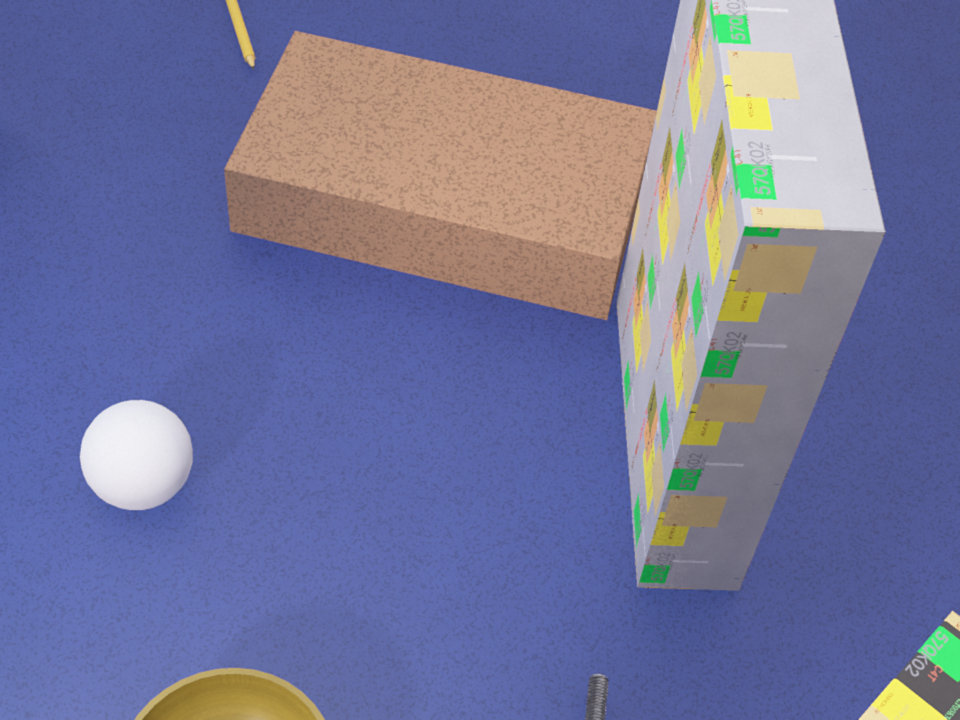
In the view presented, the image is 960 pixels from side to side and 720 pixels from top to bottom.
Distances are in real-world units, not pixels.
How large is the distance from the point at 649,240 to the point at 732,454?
149 mm

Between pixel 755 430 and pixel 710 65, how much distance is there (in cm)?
16.1

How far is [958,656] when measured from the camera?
46.9cm

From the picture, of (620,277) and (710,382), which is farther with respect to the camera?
(620,277)

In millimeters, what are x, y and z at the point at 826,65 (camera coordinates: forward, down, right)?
(622, -121, 143)

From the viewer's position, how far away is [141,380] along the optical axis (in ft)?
2.772

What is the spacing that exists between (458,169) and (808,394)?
308mm

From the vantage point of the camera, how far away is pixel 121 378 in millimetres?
845

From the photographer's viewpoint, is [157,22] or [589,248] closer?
[589,248]

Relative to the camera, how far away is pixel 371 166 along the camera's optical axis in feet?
2.891

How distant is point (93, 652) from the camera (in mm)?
743

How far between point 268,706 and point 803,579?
286mm

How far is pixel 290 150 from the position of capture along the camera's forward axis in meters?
0.885

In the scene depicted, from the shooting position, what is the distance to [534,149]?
898 millimetres

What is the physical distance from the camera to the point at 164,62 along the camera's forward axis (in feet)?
3.295

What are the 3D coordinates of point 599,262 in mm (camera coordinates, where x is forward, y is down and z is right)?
(855, -55, 68)

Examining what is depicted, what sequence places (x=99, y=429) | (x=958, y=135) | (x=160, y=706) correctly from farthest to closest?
(x=958, y=135), (x=99, y=429), (x=160, y=706)
